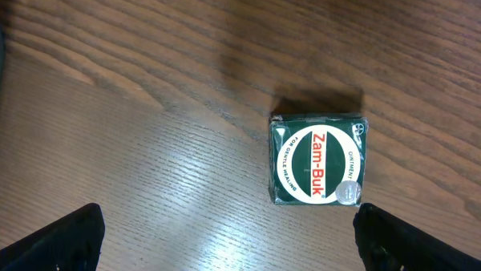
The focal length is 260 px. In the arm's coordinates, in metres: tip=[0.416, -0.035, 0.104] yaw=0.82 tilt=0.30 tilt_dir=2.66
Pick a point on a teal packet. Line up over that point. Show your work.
Teal packet: at (317, 142)
Spot straight below the gripper: (237, 146)
Offset right in the image ≈ 0.055 m
Offset up in the image ≈ 0.012 m
Image right, in the arm's axes = (cos(yaw), sin(yaw)) = (cos(0.82), sin(0.82)) = (0.682, 0.731)
Image up, in the arm's axes = (-sin(yaw), cos(yaw)) = (-0.731, 0.682)
Move = offset right · image right + offset up · image up = 0.055 · (0.682, 0.731) + 0.012 · (-0.731, 0.682) = (0.029, 0.048) m
Goal = tip + move = (0.416, -0.035) + (0.029, 0.048) = (0.445, 0.013) m
Distance to move = √(0.029² + 0.048²) = 0.056 m
Lined up to begin with (within 0.02 m)? 0.056 ≥ 0.02, so no
